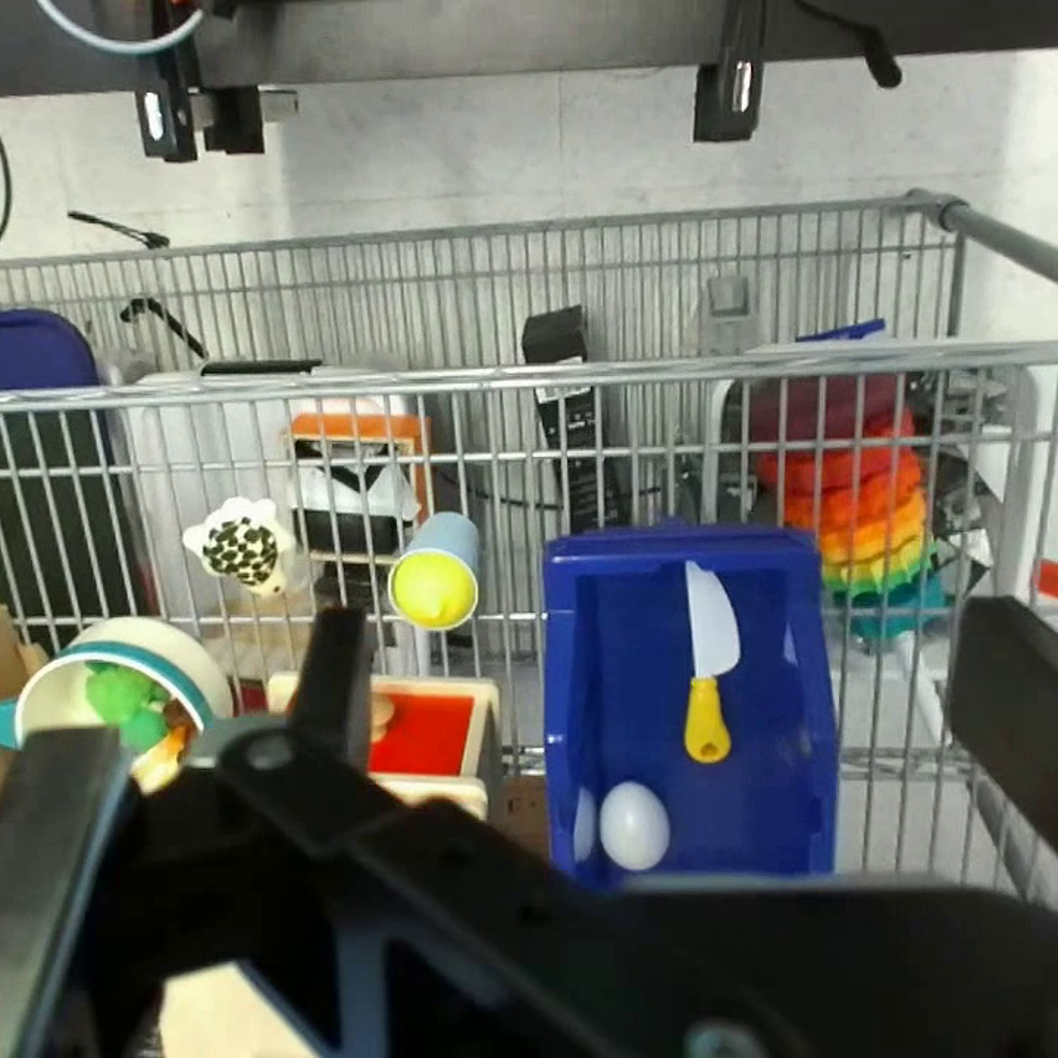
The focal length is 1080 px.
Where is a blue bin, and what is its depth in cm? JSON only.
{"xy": [766, 800], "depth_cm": 61.2}
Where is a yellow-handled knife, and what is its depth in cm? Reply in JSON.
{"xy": [711, 638], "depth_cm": 62.1}
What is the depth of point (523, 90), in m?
1.196
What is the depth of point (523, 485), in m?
1.311
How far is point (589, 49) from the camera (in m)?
0.497
